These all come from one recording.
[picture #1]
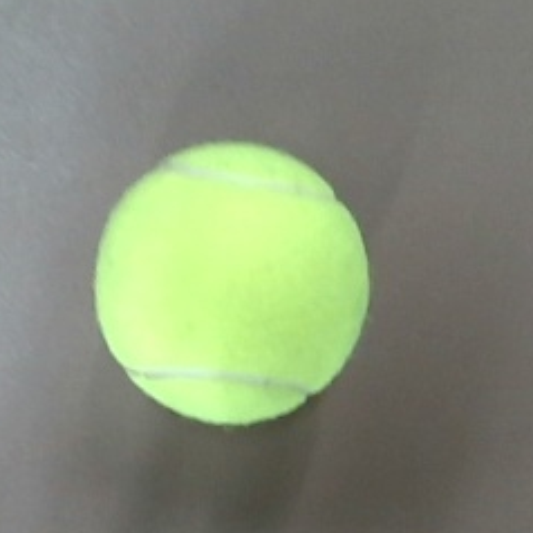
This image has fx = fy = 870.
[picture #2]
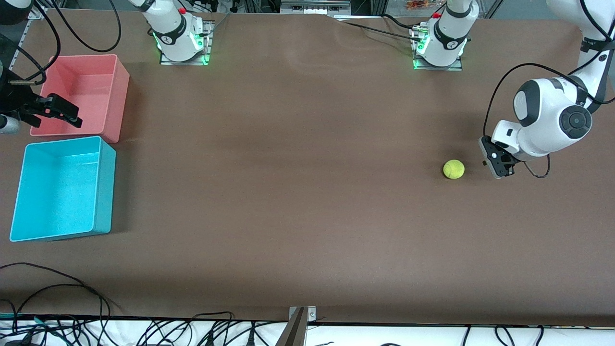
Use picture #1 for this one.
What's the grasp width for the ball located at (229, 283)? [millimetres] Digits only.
61
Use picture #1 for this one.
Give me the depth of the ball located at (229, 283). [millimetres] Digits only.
182
